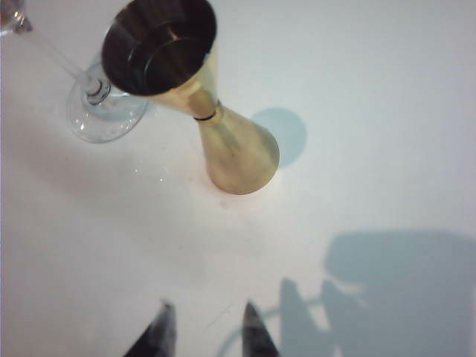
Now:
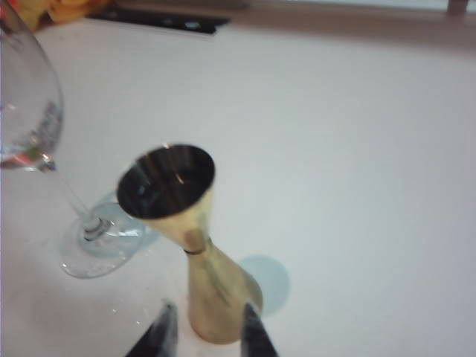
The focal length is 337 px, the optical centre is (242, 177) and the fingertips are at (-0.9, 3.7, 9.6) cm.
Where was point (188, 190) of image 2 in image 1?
[186, 49]
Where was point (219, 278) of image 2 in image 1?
[233, 140]
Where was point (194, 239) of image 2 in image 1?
[202, 105]
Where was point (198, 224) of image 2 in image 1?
[205, 90]
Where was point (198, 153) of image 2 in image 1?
[192, 1]
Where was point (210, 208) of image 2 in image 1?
[216, 71]
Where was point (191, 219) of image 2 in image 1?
[195, 85]
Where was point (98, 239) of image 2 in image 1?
[103, 102]
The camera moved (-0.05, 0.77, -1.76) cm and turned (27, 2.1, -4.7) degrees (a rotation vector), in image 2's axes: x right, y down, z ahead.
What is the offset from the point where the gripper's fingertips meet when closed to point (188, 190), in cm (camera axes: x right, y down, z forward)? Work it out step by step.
Match in image 1: (186, 49)
Lens distortion: small
Without the rotation = (186, 49) rotated by (-27, -2.1, 4.7) degrees = (181, 209)
Parallax in y = 209 - 190 = 19 px
Pixels from centre = 209 - 177 = 32 px
Depth = (focal length · move down - pixels from centre · move ahead) / parallax = (337 · 0.77 - 32 · (-1.76)) / 19 = (259.49 - (-56.32)) / 19 = 315.81 / 19 = 16.6 cm
Right of the camera = (x - centre x) · depth / focal length = (188 - 242) · 16.6 / 337 = -2.7 cm
Down from the camera = (y - centre y) · depth / focal length = (190 - 177) · 16.6 / 337 = 0.6 cm
From the fingertips = (right, down, depth) - fingertips = (-2.7, 0.6, 16.6) - (-0.9, 3.7, 9.6) = (-1.8, -3.1, 7.0) cm
If I closed now, would that point be between the fingertips? no
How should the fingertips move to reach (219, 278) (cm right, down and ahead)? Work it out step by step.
Match in image 1: (233, 140)
Lens distortion: small
Without the rotation = (233, 140) rotated by (-27, -2.1, 4.7) degrees = (216, 303)
Parallax in y = 303 - 278 = 25 px
Pixels from centre = 303 - 177 = 126 px
Depth = (focal length · move down - pixels from centre · move ahead) / parallax = (337 · 0.77 - 126 · (-1.76)) / 25 = (259.49 - (-221.76)) / 25 = 481.25 / 25 = 19.2 cm
Right of the camera = (x - centre x) · depth / focal length = (219 - 242) · 19.2 / 337 = -1.3 cm
Down from the camera = (y - centre y) · depth / focal length = (278 - 177) · 19.2 / 337 = 5.8 cm
From the fingertips = (right, down, depth) - fingertips = (-1.3, 5.8, 19.2) - (-0.9, 3.7, 9.6) = (-0.4, 2.1, 9.6) cm
If I closed now, would that point be between the fingertips? no
